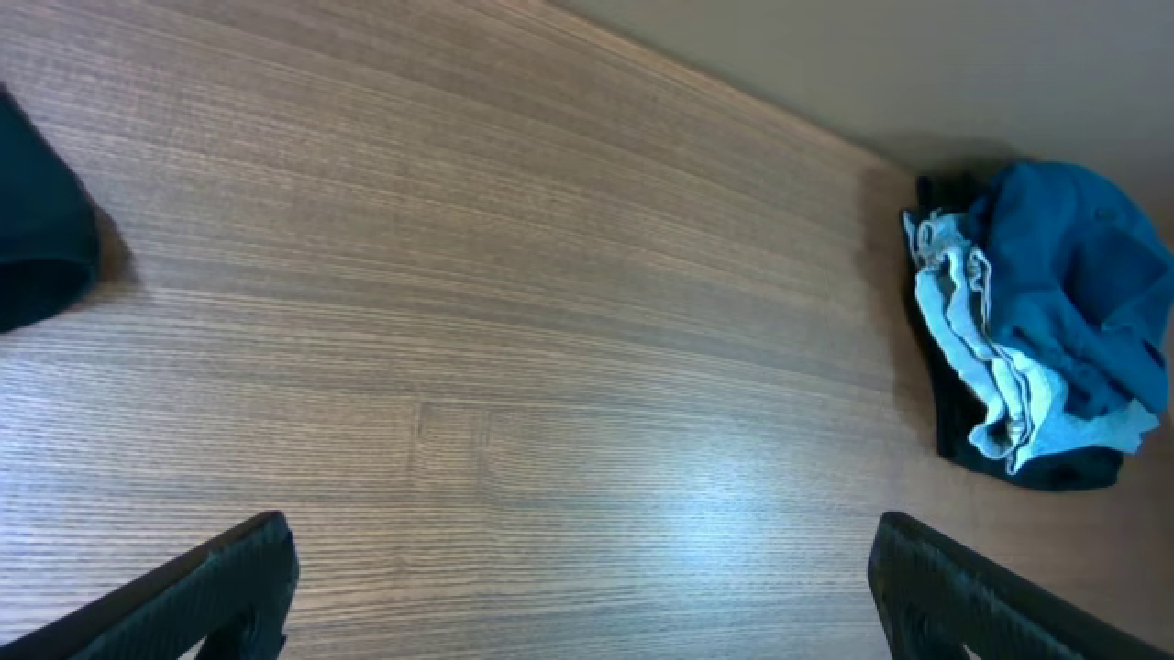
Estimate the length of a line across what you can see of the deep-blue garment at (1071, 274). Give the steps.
Actual span ≈ 20.7 cm
Opposite edges: (1071, 165), (1071, 411)
Span in pixels = 411 − 165 = 246 px
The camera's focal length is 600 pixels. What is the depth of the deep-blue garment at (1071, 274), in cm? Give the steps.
Distance = focal length × actual span ÷ span in pixels = 600 × 20.7 ÷ 246 = 50.5 cm
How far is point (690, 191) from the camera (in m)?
0.428
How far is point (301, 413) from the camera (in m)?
0.273
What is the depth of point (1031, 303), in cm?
45.5
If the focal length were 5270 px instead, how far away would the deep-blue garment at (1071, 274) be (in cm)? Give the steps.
Distance = focal length × actual span ÷ span in pixels = 5270 × 20.7 ÷ 246 = 443.5 cm
